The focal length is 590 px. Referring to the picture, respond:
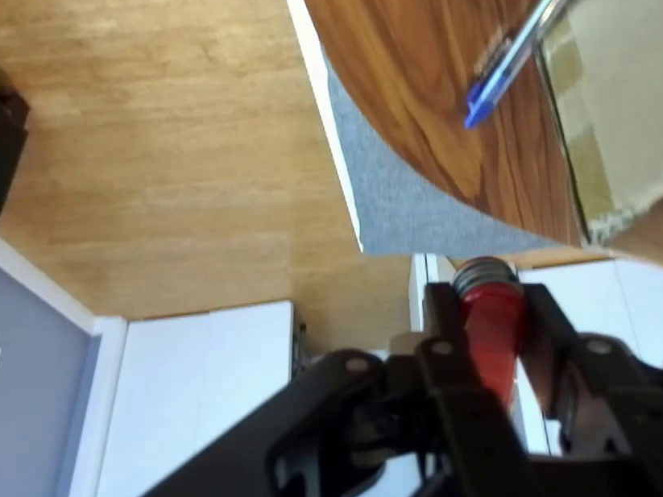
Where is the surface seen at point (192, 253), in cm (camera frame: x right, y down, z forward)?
(-52.6, 2.0, 230.2)

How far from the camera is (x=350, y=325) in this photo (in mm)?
2949

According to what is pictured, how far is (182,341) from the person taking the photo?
2765 millimetres

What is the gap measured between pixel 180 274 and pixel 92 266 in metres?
0.327

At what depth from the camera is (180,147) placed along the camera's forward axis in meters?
1.747

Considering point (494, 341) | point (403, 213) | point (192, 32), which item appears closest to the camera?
point (494, 341)

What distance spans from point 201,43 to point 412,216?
0.650 metres

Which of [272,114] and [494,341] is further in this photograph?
[272,114]

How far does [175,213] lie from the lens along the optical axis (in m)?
2.055

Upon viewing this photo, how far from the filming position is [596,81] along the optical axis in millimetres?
209

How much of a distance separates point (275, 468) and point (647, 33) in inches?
7.32

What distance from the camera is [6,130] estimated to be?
150.0 cm

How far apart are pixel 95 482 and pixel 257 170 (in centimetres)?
154.3

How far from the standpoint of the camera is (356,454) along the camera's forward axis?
12.0 cm

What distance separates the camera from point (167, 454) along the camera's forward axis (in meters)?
2.490

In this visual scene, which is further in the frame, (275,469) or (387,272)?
(387,272)

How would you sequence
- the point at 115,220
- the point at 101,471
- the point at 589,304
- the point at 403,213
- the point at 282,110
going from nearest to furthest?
the point at 403,213, the point at 282,110, the point at 115,220, the point at 589,304, the point at 101,471

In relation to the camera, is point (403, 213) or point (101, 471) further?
point (101, 471)

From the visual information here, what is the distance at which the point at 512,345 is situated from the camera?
15.7cm

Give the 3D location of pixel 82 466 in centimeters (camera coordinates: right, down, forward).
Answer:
(-101.7, 90.0, 251.1)

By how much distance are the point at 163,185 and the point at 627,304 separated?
176.5 cm

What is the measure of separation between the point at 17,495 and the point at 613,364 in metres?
2.592

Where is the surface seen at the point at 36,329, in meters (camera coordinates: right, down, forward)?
(-1.143, 0.319, 2.406)
